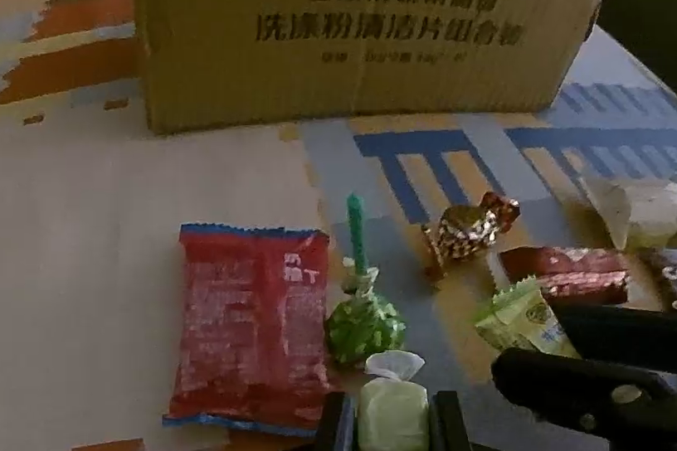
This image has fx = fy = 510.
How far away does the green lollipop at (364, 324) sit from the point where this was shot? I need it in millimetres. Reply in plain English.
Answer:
The z-distance from the camera to the green lollipop at (364, 324) is 156 millimetres.
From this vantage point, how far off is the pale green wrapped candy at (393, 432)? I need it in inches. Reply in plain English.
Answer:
The pale green wrapped candy at (393, 432) has a depth from the camera of 4.7 inches.
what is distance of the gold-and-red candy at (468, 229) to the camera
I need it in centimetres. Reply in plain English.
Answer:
The estimated depth of the gold-and-red candy at (468, 229) from the camera is 19.7 centimetres.
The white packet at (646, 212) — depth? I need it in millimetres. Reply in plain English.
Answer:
Relative to the camera, the white packet at (646, 212) sits at a depth of 216 millimetres.
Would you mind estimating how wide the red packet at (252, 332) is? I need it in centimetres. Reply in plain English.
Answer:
From the image, the width of the red packet at (252, 332) is estimated at 4.5 centimetres.
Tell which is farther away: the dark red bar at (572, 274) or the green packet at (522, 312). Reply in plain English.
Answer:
Of the dark red bar at (572, 274) and the green packet at (522, 312), the one farther from the camera is the dark red bar.
